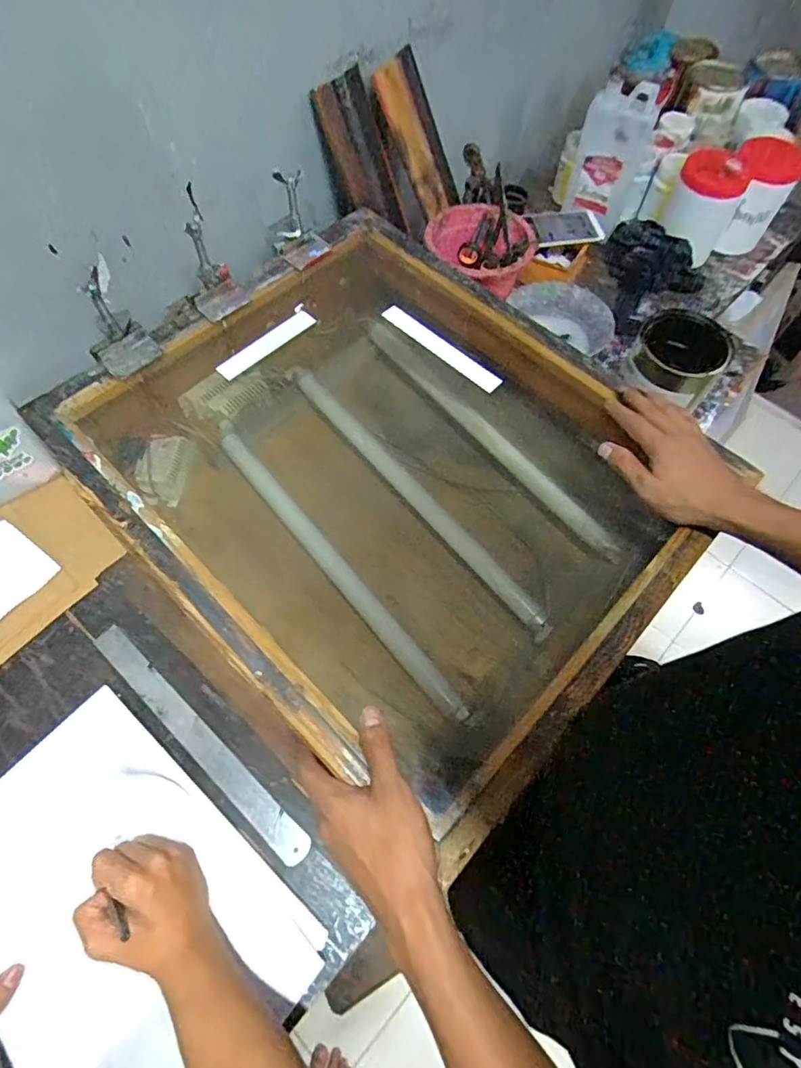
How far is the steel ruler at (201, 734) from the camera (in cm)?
57.3
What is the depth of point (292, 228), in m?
0.622
